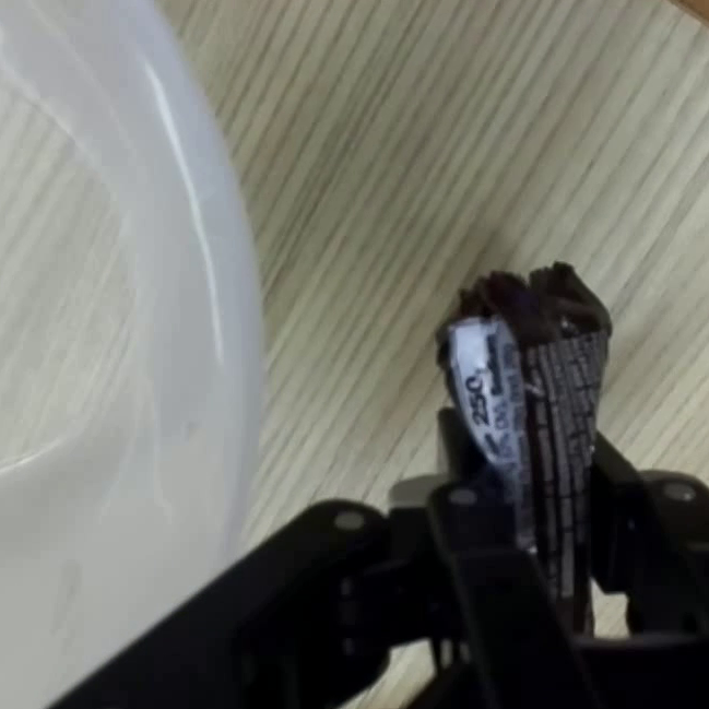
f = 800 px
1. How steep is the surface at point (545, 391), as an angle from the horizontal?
approximately 23°
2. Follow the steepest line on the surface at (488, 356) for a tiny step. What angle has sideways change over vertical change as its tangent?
approximately 47°
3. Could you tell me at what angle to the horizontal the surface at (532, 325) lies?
approximately 60°
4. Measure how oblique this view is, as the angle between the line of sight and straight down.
approximately 14°
